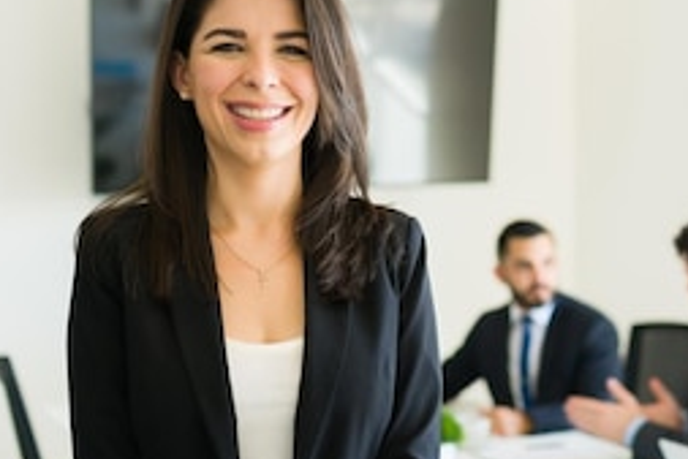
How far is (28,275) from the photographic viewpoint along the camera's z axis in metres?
6.59

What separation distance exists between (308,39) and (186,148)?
210 mm

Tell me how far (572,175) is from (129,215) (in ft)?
18.1

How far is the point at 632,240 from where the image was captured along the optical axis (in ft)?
22.8

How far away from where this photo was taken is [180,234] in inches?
79.3

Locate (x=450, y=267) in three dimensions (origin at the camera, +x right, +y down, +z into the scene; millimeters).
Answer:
(439, 157, 7159)

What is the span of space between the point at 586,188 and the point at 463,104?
70 centimetres

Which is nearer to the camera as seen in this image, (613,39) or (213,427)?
(213,427)

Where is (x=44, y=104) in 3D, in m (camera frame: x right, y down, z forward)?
(-1.11, -0.46, 6.60)

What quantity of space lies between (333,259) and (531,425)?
9.90ft

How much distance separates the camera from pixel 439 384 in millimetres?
2115

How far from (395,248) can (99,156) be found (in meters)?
4.53

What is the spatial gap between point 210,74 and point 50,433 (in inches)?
187

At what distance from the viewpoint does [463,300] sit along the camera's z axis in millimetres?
7179

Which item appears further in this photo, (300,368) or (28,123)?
(28,123)

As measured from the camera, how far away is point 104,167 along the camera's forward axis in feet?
21.3

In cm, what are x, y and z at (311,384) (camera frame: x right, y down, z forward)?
(-4, 17, 194)

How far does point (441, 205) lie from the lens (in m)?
7.16

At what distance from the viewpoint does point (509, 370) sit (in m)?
5.38

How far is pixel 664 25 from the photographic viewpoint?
6.69 metres
